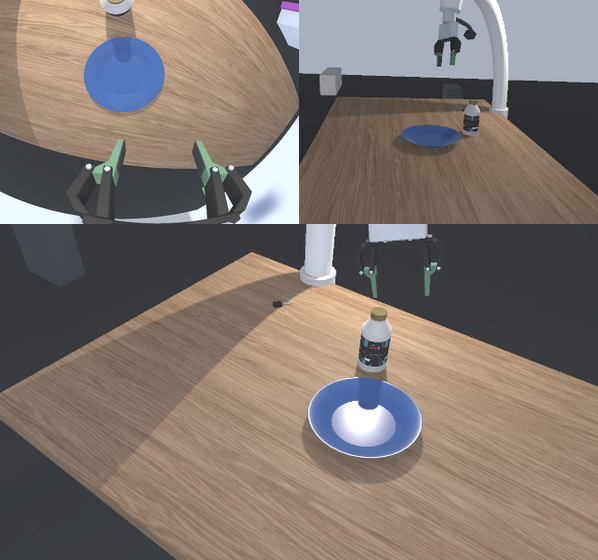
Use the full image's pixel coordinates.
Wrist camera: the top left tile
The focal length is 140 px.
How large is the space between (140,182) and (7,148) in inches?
81.04

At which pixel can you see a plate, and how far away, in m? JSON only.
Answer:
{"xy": [124, 74], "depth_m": 0.342}

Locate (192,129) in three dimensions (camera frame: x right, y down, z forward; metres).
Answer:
(0.168, 0.067, 0.518)

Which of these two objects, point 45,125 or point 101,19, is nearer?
point 101,19

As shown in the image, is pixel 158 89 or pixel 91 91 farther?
pixel 158 89

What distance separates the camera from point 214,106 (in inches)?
18.62

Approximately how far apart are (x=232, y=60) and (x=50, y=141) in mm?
705

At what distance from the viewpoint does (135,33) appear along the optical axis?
290 millimetres

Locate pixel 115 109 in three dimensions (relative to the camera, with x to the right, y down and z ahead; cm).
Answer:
(-9.4, -0.6, 37.6)

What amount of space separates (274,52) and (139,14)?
0.561 meters

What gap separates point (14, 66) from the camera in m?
0.247

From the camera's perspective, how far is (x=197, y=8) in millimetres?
270

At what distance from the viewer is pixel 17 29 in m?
0.196

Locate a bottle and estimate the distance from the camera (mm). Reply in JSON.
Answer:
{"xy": [116, 7], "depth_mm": 172}

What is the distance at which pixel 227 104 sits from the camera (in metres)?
0.482

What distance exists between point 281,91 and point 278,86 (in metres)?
0.074

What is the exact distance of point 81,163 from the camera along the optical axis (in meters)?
1.461

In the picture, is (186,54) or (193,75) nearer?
(186,54)

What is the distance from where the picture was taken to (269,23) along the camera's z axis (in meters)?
0.832
